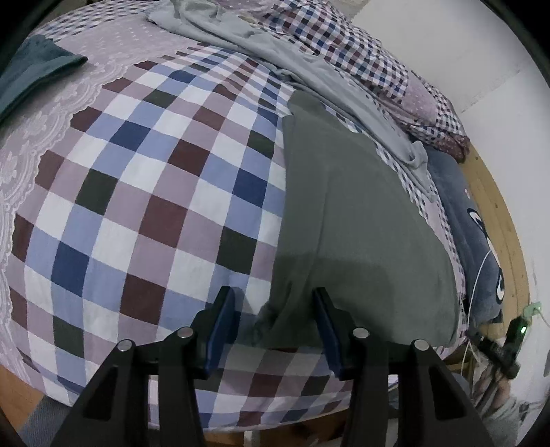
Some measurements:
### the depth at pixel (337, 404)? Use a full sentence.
Looking through the camera, pixel (337, 404) is about 7.3 inches away.

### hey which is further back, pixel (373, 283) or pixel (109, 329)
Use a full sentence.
When pixel (373, 283) and pixel (109, 329) are compared by camera distance, the farther is pixel (373, 283).

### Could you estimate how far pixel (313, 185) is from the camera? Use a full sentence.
The depth of pixel (313, 185) is 6.6 inches.

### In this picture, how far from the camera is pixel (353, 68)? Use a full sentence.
In camera coordinates, pixel (353, 68) has a depth of 23.7 inches.

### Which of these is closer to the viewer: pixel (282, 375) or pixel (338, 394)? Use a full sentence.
Depth-wise, of pixel (282, 375) and pixel (338, 394), the nearer is pixel (282, 375).

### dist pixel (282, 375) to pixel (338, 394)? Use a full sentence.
The segment joining pixel (282, 375) and pixel (338, 394) has a length of 3.6 inches.

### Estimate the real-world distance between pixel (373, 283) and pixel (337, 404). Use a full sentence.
Pixel (373, 283) and pixel (337, 404) are 6.4 inches apart.

